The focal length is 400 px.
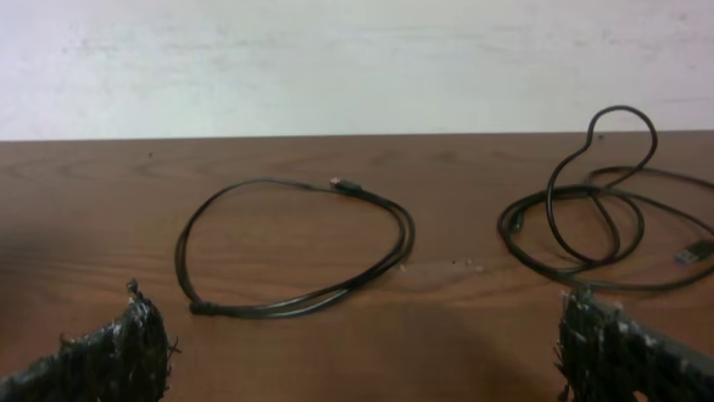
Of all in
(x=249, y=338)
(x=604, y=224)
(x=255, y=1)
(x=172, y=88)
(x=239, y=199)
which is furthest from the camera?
(x=172, y=88)

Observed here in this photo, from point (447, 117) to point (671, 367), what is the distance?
561mm

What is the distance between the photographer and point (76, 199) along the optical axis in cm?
49.8

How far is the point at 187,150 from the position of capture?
0.606m

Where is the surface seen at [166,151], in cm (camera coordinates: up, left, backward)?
(7.7, 29.6, -61.0)

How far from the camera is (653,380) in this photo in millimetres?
65

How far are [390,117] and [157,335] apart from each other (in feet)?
1.770

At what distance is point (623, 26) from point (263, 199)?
0.524m

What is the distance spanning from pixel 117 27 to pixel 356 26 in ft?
1.082

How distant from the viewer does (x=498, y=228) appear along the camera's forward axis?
0.398 m

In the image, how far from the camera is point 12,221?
0.461 m

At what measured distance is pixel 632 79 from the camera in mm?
558

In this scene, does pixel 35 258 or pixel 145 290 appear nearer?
pixel 145 290

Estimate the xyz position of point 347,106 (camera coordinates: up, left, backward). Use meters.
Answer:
(0.142, 0.014, -0.593)

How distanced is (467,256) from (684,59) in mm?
463

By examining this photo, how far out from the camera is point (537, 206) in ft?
1.415

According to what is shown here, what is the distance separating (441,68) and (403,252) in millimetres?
309

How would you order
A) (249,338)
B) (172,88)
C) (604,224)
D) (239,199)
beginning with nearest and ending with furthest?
(249,338) → (604,224) → (239,199) → (172,88)

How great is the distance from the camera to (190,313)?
325mm

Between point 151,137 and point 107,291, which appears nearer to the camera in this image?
point 107,291

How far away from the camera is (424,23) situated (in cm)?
53.0

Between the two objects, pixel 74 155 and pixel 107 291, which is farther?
pixel 74 155

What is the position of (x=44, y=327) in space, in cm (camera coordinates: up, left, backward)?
(-10.3, 25.5, -32.0)
